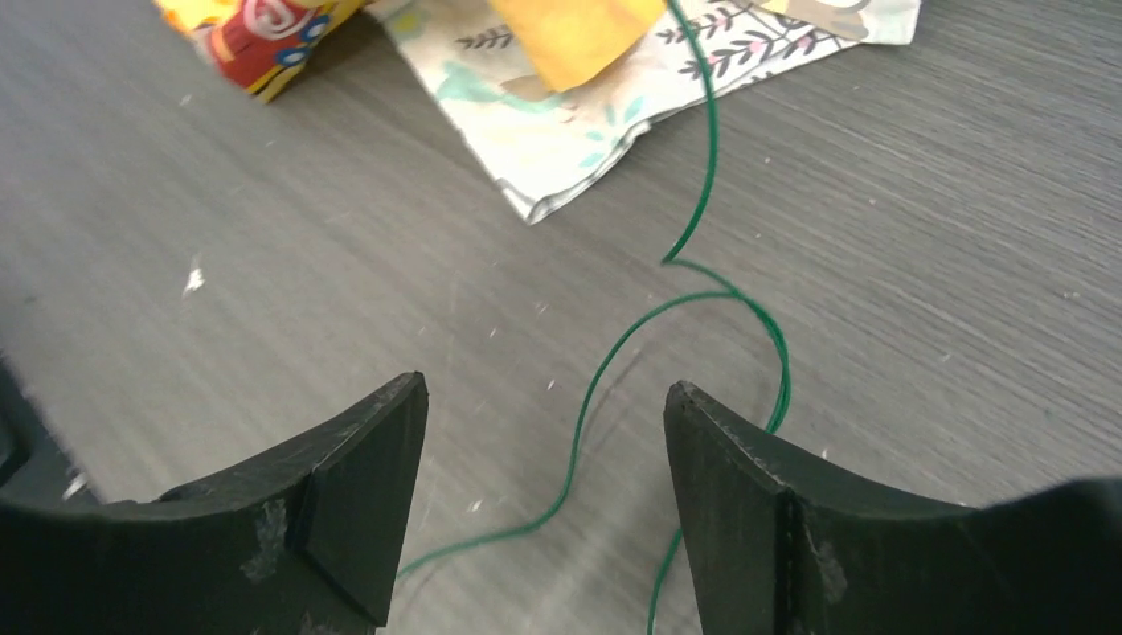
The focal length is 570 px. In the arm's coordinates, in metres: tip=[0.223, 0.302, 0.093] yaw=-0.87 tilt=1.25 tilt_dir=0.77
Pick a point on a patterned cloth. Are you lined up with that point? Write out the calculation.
Patterned cloth: pixel (547, 138)
Going straight down, the gripper lands at: (591, 443)
Offset right in the picture ≈ -0.015 m
Offset up in the picture ≈ 0.138 m
Picture right, in the arm's axes = (cos(yaw), sin(yaw)) = (cos(-0.87), sin(-0.87)) = (0.645, -0.764)
Picture up, in the arm's axes = (-sin(yaw), cos(yaw)) = (0.764, 0.645)
Move = offset right * picture right + offset up * picture up = -0.015 * (0.645, -0.764) + 0.138 * (0.764, 0.645) = (0.096, 0.100) m
Goal = tip + move = (0.223, 0.302) + (0.096, 0.100) = (0.319, 0.402) m
Length of the move = sqrt(0.096^2 + 0.100^2) = 0.139 m
Lined up (within 0.02 m)? 0.139 >= 0.02, so no
